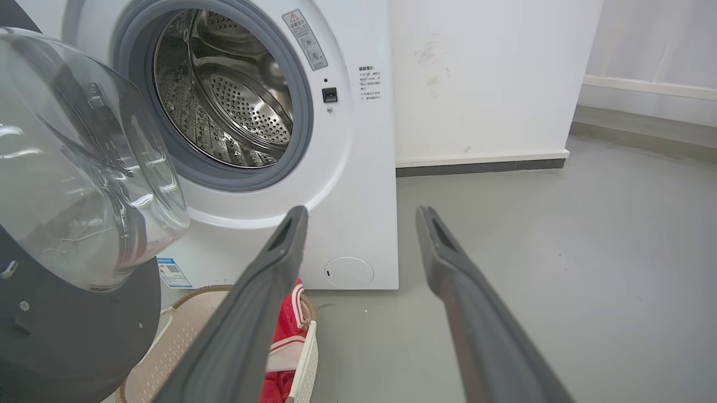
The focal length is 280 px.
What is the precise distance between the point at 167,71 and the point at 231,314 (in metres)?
0.784

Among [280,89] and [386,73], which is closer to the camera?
[386,73]

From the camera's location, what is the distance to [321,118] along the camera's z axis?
455mm

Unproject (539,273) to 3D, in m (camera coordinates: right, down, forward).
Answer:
(0.457, 0.188, 0.679)

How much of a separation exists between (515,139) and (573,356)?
738mm

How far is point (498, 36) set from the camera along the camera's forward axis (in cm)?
83.3

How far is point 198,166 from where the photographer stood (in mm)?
552

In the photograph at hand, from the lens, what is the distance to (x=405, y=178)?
44.58 inches

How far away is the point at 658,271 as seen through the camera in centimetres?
63.5

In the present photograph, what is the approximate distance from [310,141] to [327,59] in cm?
13.4

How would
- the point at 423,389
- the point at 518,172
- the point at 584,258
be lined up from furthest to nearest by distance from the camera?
the point at 518,172 > the point at 584,258 > the point at 423,389

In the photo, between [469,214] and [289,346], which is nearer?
[289,346]

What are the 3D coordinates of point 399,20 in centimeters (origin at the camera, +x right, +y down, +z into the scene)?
(13.4, -53.3, 83.0)

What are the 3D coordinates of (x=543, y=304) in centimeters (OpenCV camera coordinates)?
(42.3, 24.0, 61.0)

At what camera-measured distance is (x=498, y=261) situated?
0.727 m

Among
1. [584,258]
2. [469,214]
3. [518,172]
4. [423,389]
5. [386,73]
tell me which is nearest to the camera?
[386,73]

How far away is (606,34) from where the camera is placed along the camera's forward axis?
110.0 centimetres

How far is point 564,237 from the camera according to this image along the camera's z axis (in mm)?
766

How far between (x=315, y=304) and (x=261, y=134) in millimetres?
534

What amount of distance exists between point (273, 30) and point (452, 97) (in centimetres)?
72.1

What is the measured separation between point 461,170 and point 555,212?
0.352 metres

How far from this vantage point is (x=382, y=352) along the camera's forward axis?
567 millimetres
